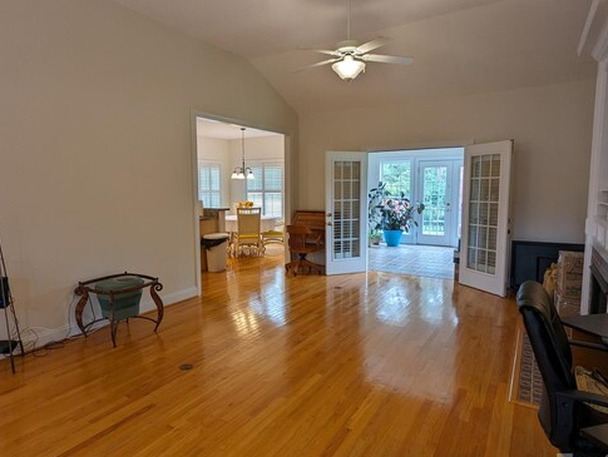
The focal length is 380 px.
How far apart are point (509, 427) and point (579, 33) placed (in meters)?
4.20

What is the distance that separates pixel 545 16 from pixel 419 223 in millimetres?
6124

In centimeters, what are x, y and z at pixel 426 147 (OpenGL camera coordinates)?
(190, 127, -603)

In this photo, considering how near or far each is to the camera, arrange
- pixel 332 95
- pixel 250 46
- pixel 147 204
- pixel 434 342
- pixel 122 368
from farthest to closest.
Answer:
pixel 332 95, pixel 250 46, pixel 147 204, pixel 434 342, pixel 122 368

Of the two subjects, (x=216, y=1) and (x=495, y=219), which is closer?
(x=216, y=1)

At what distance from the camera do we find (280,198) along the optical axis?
35.5 feet

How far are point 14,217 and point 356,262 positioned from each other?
193 inches

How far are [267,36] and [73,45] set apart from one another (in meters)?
2.22

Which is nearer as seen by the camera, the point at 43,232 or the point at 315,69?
the point at 43,232

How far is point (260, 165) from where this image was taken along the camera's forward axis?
35.6 ft

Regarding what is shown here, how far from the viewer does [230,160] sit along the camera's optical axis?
1122 centimetres

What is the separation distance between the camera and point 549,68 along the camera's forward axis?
4.84m

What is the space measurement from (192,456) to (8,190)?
102 inches

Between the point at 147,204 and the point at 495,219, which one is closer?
the point at 147,204

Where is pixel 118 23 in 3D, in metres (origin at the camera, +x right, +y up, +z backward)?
(-1.90, 2.10, -3.77)

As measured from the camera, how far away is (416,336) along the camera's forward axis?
3.73m

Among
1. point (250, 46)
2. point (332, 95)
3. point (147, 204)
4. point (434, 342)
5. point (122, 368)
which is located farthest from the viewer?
point (332, 95)

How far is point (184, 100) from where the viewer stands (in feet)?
15.1

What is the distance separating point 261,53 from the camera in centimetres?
530

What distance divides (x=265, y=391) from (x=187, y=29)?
13.2 feet

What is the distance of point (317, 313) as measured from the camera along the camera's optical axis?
4394 mm

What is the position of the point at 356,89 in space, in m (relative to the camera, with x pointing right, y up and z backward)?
(0.81, 2.18, -5.98)

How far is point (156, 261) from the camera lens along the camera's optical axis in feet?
14.5
